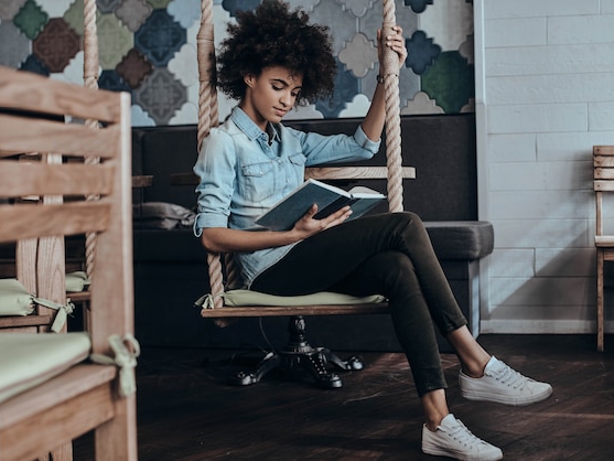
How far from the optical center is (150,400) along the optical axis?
259 centimetres

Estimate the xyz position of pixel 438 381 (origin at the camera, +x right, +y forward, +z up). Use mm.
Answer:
(307, 1914, -353)

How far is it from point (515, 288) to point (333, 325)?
971mm

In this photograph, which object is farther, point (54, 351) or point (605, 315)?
point (605, 315)

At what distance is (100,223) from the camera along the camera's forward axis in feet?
3.98

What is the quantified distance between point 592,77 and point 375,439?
229 centimetres

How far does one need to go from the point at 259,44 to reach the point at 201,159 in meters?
0.37

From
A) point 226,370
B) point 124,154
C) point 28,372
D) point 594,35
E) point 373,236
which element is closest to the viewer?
point 28,372

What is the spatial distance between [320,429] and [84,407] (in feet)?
3.66

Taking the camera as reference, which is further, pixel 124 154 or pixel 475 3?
pixel 475 3

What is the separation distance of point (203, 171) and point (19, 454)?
50.6 inches

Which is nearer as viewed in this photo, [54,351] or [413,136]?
[54,351]

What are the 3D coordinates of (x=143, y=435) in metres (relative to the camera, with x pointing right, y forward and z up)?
(-0.43, 2.18, -0.54)

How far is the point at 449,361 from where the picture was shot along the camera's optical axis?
3.11 metres

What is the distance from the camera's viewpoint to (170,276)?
11.4 feet

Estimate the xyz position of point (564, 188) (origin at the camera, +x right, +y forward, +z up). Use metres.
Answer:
(1.17, 3.71, 0.19)

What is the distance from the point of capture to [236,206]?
7.60ft

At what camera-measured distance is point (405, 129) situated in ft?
12.3

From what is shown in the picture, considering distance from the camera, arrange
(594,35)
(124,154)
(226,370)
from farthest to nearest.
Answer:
(594,35) > (226,370) > (124,154)

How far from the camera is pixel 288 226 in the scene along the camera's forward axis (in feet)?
6.96

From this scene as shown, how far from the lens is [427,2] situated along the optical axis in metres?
3.83

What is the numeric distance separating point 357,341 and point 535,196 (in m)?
1.11

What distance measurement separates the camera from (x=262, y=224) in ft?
6.86
